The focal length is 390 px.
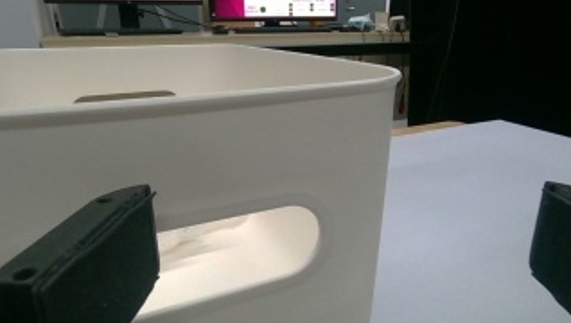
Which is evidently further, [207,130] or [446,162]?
[446,162]

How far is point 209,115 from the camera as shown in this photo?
0.337 feet

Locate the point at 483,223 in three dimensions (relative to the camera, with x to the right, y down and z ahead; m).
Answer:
(0.174, 0.054, 0.332)

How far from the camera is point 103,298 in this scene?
0.218ft

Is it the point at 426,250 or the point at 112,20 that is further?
the point at 112,20

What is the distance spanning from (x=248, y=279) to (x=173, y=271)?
0.054 meters

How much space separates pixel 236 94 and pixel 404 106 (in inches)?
66.62

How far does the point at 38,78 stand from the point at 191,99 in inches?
10.12

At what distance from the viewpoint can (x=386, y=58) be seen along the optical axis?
65.95 inches

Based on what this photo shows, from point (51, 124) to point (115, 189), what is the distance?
2.1cm

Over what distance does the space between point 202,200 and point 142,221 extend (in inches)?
1.18

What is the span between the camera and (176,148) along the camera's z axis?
0.102 m

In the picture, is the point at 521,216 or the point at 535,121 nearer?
the point at 521,216

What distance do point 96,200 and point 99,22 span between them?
2134 millimetres

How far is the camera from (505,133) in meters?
0.602

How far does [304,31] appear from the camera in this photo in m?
1.711

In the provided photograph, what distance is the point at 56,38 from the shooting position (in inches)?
49.54

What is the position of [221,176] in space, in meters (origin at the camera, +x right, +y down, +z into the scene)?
(-0.018, 0.004, 0.109)

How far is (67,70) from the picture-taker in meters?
0.304

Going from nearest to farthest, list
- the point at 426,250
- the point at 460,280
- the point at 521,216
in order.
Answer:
the point at 460,280, the point at 426,250, the point at 521,216

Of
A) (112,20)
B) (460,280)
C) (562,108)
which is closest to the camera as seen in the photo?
(460,280)

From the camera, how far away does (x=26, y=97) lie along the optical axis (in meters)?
0.293

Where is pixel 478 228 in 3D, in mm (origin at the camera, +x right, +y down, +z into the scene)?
(165, 58, 323)
